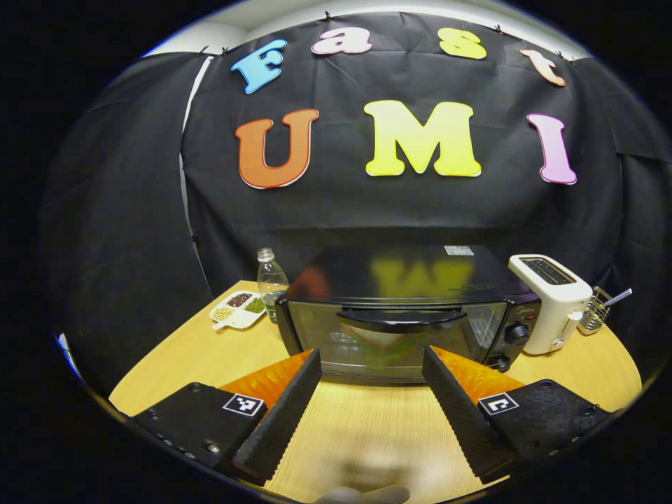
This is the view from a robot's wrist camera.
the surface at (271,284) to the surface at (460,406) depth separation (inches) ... 13.3
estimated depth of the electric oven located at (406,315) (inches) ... 8.0
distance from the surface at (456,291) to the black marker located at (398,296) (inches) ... no black marker visible
